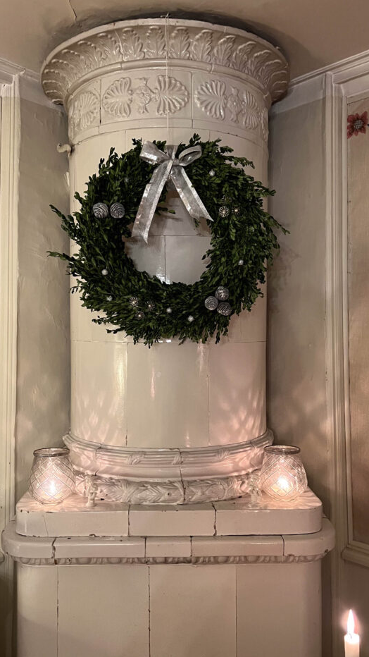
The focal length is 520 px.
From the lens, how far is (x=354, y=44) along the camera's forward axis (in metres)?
1.92

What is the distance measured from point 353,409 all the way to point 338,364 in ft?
0.59

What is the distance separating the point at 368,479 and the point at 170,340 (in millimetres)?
941

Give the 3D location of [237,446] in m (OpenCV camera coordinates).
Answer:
(0.19, 0.42, 1.85)

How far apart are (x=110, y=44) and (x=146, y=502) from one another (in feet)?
5.03

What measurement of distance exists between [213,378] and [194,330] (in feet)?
0.67

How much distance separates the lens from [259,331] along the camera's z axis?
6.50 feet

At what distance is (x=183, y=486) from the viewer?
68.3 inches

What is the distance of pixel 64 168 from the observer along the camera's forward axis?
2.22 metres

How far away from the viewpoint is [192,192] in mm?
1688

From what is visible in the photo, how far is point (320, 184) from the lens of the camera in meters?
2.12

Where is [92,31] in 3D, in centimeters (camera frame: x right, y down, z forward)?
(-30, -97, 172)

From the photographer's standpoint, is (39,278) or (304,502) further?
(39,278)

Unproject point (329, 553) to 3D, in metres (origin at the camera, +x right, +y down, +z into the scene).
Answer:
(0.57, 0.89, 2.08)

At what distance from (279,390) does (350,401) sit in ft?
0.99

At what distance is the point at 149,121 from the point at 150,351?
0.78 m

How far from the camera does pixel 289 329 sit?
2.21m

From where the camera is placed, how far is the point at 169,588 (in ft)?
5.44

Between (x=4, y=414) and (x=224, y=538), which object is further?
(x=4, y=414)

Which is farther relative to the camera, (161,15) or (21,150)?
(21,150)

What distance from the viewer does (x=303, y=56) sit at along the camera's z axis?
78.3 inches
